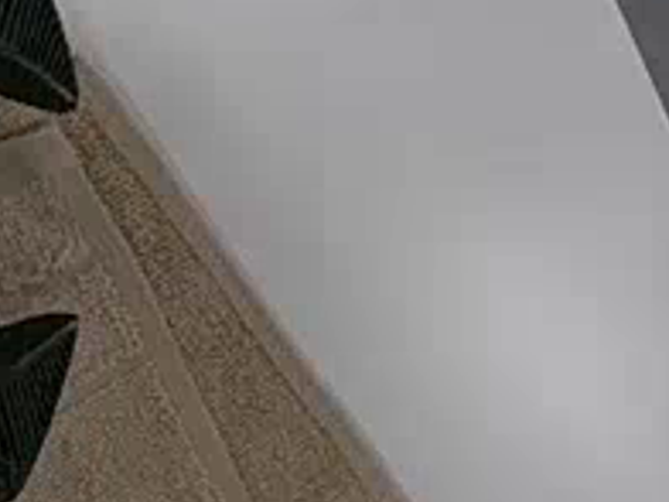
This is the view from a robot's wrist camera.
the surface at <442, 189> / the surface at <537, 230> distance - 48 millimeters
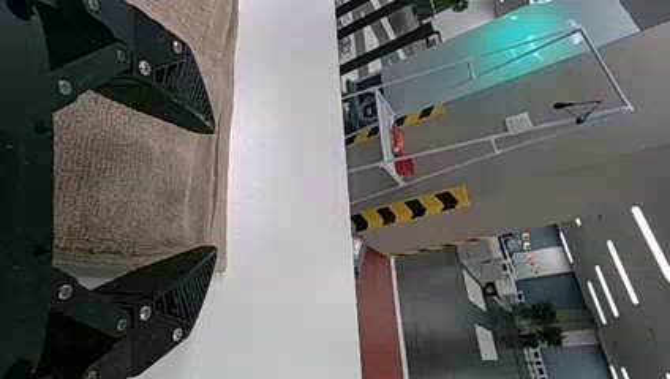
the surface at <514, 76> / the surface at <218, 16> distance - 2225 millimeters
